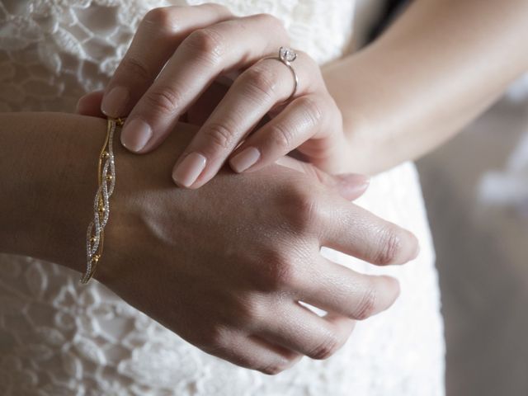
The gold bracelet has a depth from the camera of 345mm.
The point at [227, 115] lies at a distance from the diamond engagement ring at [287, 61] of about 36mm.
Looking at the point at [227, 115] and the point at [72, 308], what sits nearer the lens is the point at [227, 115].
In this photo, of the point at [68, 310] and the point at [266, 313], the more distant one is the point at [68, 310].
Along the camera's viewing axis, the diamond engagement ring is 361mm out.
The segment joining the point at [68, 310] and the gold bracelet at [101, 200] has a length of 86mm.
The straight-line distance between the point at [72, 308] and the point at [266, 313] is 101mm.
